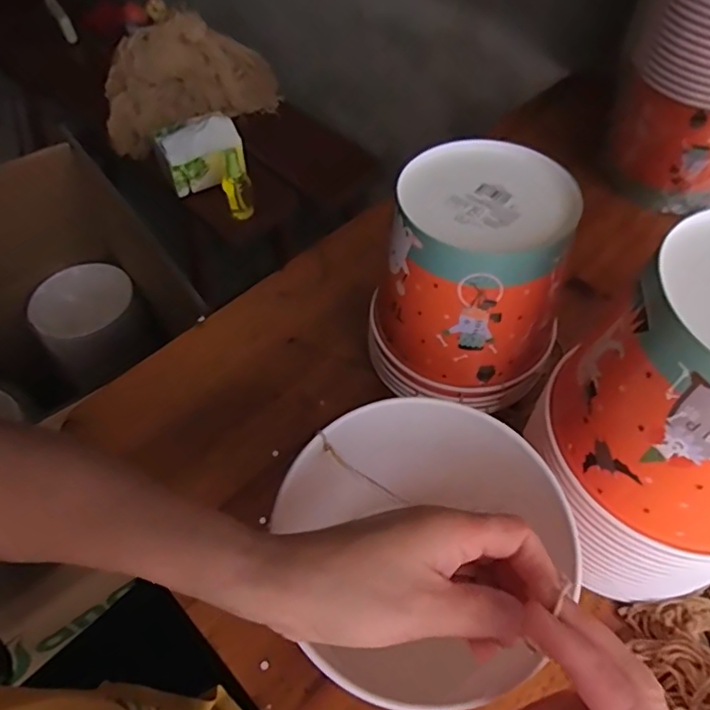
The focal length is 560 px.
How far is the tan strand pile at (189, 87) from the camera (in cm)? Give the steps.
Opposite edges: (107, 129), (274, 73)
Real size ≈ 34.1 cm
Size in the image = sqrt((274 - 107)^2 + (129 - 73)^2) = 176 px
Distance from the camera = focal length * real size / size in the image = 560 * 34.1 / 176 = 108.5 cm
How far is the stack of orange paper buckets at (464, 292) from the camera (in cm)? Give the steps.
Opposite edges: (501, 141), (446, 399)
Real size ≈ 21.2 cm
Size in the image = sqrt((501 - 446)^2 + (399 - 141)^2) = 264 px
Distance from the camera = focal length * real size / size in the image = 560 * 21.2 / 264 = 45.0 cm
